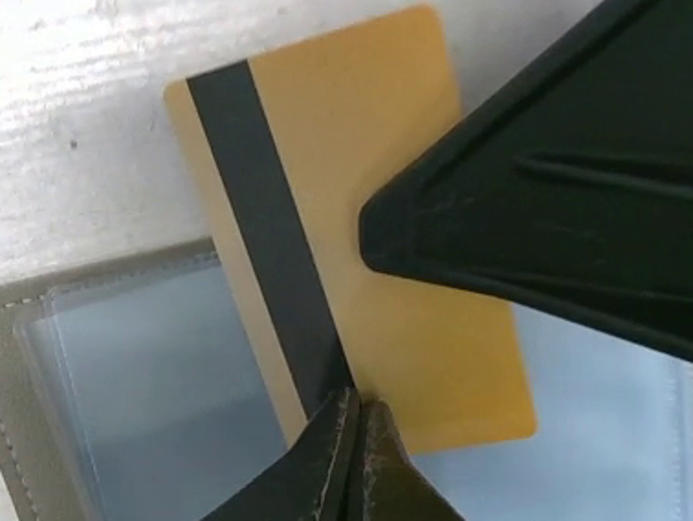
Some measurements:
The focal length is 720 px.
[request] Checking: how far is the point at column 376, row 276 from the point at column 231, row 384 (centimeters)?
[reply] 4.2 cm.
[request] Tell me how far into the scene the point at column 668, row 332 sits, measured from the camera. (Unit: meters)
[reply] 0.105 m.
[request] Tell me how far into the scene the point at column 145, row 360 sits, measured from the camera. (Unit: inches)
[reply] 5.9 in.
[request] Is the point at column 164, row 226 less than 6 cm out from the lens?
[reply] No.
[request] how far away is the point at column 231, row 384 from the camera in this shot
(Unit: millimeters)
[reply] 155 mm.
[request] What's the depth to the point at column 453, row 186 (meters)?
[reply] 0.119 m.
